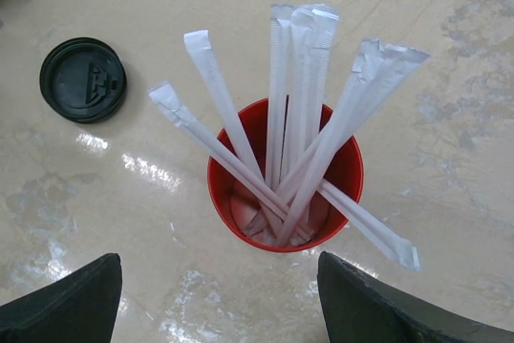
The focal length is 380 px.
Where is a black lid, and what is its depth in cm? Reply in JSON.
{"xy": [82, 81], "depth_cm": 41.9}
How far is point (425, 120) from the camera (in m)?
0.391
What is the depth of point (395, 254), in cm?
18.4
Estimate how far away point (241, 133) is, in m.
0.257
